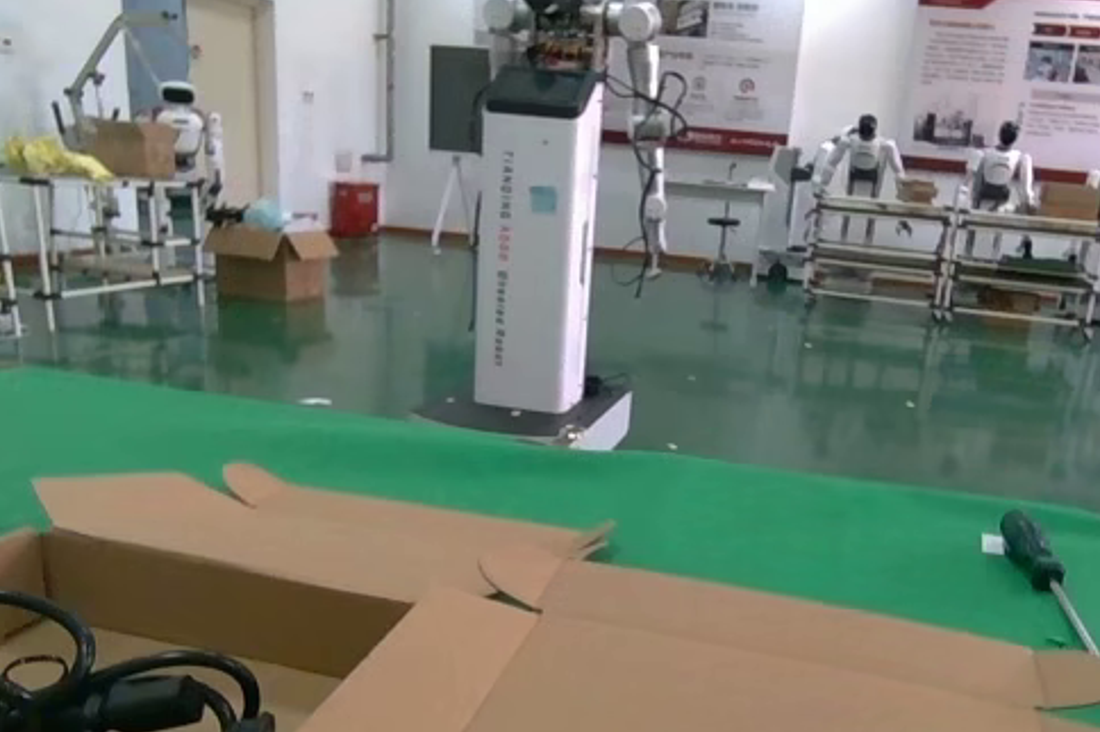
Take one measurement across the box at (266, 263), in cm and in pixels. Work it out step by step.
True span ≈ 60.3 cm
Endpoints: (220, 261), (329, 268)
Span in the image = √((329 - 220)² + (268 - 261)²) = 109 px
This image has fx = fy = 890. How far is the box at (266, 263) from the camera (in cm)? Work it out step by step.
Depth = focal length · true span / span in the image = 890 · 60.3 / 109 = 492.4 cm
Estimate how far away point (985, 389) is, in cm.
446.3
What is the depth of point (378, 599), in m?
0.455
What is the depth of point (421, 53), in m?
6.702
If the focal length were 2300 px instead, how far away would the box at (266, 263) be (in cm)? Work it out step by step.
Depth = focal length · true span / span in the image = 2300 · 60.3 / 109 = 1272.4 cm
